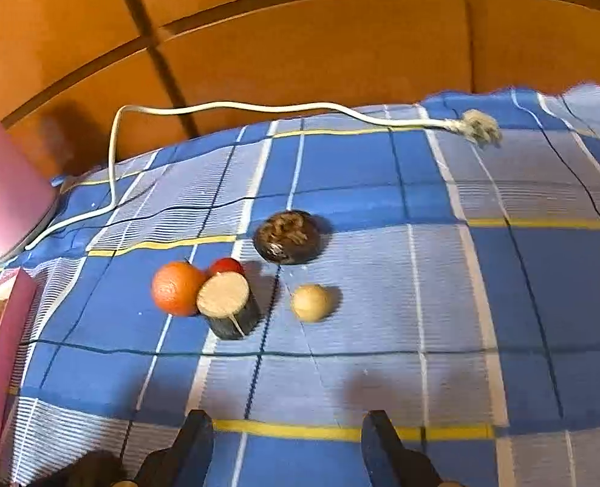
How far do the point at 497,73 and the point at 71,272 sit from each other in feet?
1.74

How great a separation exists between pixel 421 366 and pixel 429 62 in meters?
0.37

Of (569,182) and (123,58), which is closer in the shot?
(569,182)

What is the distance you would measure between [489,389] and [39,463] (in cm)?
28.5

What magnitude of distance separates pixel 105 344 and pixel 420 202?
26.3 cm

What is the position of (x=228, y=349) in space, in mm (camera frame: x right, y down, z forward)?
(-45, 65, 221)

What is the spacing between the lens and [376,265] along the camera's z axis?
0.25 meters

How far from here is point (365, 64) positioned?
0.41 m

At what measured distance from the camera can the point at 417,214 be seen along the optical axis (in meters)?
0.27

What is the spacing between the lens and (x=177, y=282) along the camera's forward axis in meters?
0.23

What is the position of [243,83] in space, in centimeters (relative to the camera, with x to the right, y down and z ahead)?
(-6.8, -20.8, 44.5)

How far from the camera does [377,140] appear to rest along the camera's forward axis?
36.5 cm

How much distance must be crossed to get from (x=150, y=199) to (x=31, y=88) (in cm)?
32.7

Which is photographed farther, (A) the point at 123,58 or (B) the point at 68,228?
(A) the point at 123,58

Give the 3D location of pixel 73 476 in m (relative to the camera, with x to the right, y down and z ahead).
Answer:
(-0.129, 0.124, 0.150)

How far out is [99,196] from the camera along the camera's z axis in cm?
43.3

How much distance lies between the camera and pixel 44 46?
389 millimetres

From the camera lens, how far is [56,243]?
0.37 m

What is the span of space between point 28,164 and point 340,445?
0.51 metres

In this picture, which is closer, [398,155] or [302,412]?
[302,412]

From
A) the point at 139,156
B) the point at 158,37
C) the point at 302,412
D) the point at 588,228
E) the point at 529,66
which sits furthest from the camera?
the point at 139,156

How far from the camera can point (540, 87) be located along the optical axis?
38.2 cm

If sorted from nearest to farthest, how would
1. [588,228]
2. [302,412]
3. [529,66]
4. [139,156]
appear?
[302,412]
[588,228]
[529,66]
[139,156]
